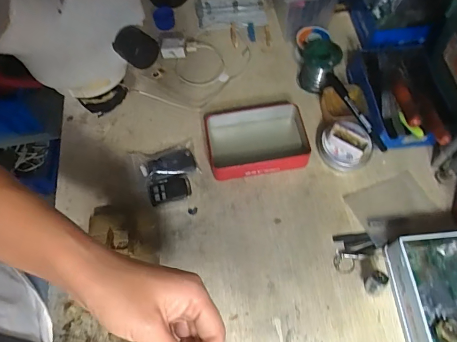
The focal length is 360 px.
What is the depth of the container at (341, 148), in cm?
47.2
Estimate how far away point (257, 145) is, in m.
0.462
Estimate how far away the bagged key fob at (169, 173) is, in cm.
47.4
